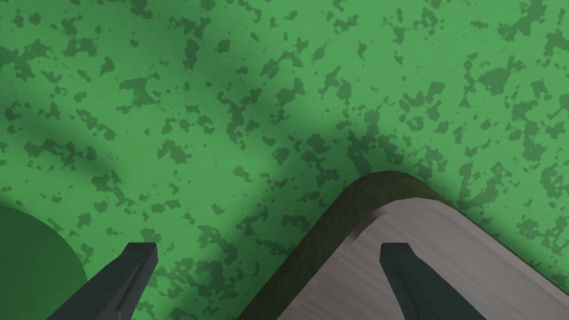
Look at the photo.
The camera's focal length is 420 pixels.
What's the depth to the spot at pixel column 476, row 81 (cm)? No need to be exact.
15 cm
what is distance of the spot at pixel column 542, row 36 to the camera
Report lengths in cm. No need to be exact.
15 cm
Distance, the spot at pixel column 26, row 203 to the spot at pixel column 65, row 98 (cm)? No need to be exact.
4 cm
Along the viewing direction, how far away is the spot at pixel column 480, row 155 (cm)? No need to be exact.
16 cm
